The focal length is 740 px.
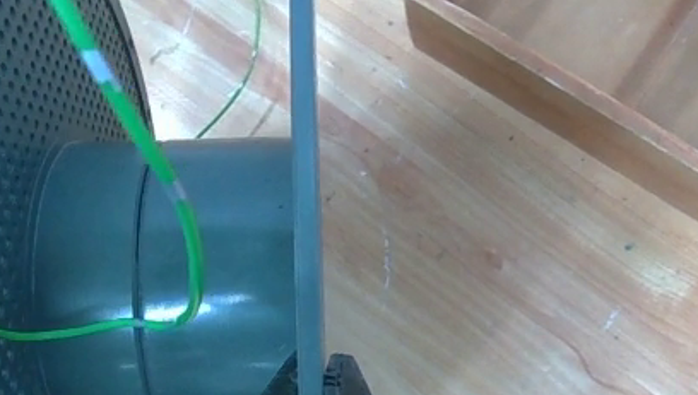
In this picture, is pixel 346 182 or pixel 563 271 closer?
pixel 563 271

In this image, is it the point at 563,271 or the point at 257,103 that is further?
the point at 257,103

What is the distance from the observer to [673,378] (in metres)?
0.274

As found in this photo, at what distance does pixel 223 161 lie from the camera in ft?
0.552

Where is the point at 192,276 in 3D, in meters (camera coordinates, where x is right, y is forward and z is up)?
(-0.032, 0.152, -0.017)

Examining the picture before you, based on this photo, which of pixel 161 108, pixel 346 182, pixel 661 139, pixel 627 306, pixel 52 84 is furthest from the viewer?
pixel 161 108

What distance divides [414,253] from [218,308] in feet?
0.514

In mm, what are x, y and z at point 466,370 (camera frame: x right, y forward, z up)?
(47, 288, -69)

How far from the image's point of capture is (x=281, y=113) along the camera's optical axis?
321 mm

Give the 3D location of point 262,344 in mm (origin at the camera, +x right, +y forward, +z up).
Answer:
(-18, 153, -31)

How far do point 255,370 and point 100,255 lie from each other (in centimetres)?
4.0

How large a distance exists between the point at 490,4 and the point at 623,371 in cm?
15.7

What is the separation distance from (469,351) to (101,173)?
0.175 m

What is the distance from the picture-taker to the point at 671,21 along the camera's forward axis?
0.972 feet

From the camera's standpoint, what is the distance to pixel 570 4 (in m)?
0.305

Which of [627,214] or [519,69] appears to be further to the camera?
[627,214]

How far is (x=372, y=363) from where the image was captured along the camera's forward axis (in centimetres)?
29.4

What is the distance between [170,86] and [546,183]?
16.7 cm

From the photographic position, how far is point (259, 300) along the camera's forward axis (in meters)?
0.153

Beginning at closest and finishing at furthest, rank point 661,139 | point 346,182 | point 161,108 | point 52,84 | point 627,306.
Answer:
point 52,84
point 661,139
point 627,306
point 346,182
point 161,108

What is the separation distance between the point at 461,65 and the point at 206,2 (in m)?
0.118

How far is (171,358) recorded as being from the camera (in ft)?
0.504

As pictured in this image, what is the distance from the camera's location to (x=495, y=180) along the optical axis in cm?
30.0
